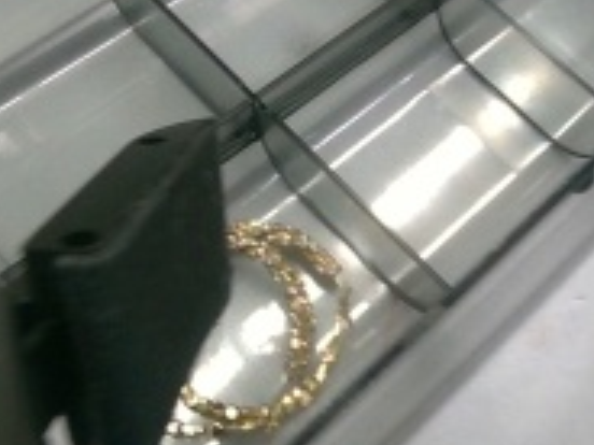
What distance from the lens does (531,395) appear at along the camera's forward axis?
0.15 m

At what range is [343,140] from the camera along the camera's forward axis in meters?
0.17

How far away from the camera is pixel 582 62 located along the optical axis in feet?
0.60

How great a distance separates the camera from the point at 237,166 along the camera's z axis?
0.17 m

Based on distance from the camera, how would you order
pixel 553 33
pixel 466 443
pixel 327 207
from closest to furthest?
pixel 466 443
pixel 327 207
pixel 553 33

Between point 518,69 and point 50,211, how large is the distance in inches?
4.79

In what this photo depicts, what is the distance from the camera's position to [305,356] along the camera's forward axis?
0.506 ft

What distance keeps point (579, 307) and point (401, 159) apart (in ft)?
0.18

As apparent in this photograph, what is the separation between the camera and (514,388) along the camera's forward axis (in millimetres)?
150

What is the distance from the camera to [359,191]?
16.9 centimetres

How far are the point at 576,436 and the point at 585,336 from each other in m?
0.02

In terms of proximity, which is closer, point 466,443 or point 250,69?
point 466,443

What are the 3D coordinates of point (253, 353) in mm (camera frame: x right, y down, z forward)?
(-9, 28, 155)

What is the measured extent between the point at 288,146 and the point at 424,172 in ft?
0.12

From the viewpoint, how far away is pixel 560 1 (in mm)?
191

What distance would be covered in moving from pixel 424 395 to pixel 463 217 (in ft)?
0.14

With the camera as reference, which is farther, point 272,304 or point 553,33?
point 553,33

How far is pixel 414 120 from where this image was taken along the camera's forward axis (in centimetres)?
17.7

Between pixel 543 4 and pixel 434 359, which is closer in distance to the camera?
pixel 434 359

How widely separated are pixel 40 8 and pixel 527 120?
128 mm

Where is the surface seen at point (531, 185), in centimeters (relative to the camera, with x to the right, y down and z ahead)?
(5.9, -0.9, 17.0)

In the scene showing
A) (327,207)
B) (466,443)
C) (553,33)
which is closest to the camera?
(466,443)

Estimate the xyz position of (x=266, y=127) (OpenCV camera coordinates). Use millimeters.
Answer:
(-6, -21, 158)
